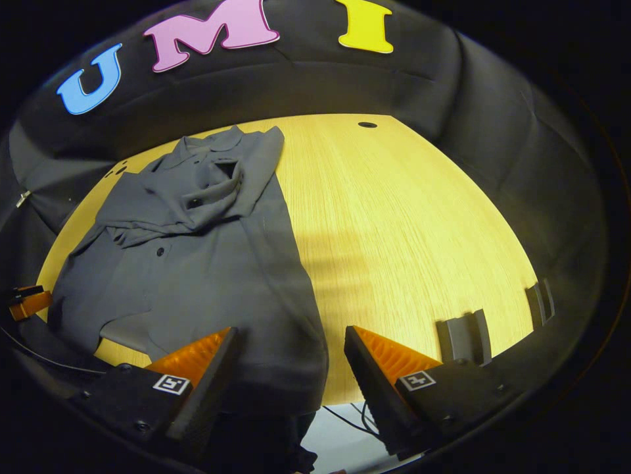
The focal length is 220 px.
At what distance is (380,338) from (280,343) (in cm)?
9.7

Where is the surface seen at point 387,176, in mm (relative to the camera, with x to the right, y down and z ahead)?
(133, -124, 353)

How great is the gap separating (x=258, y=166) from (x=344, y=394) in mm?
386

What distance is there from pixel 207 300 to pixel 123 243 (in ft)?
0.752

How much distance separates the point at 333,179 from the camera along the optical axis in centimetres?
34.5

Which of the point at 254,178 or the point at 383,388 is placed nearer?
the point at 383,388

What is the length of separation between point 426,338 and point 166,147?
2.864ft

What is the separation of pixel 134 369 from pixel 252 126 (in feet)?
2.279

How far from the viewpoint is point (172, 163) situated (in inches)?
17.60

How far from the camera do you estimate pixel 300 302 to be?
200 mm

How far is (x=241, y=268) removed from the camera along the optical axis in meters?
0.226

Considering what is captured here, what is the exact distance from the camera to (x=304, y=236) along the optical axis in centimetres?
26.2

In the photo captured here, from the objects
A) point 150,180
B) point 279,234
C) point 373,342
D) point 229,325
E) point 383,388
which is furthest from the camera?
point 150,180

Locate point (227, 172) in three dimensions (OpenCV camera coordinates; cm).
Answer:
(-12.2, -10.7, 26.9)

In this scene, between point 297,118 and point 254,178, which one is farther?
point 297,118

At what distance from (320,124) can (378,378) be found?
25.01 inches

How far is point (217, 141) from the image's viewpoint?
0.485 meters

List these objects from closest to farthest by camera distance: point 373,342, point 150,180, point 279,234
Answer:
1. point 373,342
2. point 279,234
3. point 150,180

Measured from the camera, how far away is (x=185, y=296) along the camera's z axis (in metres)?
0.201

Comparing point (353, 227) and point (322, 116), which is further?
point (322, 116)

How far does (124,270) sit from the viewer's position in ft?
0.728

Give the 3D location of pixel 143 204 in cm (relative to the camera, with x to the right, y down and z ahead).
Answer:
(-29.5, -6.9, 27.4)

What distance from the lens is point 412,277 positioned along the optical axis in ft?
0.716
